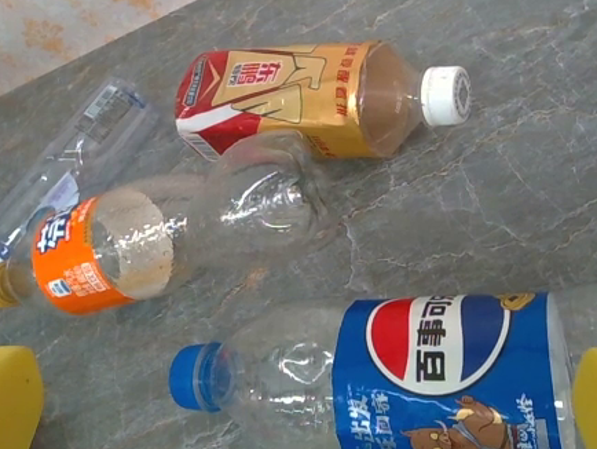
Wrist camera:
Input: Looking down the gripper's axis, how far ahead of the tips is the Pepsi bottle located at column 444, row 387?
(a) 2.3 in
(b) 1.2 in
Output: a
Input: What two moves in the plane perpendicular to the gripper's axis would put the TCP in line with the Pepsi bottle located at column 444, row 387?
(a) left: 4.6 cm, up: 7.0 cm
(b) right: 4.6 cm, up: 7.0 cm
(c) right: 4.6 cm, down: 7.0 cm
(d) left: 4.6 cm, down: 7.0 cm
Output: c
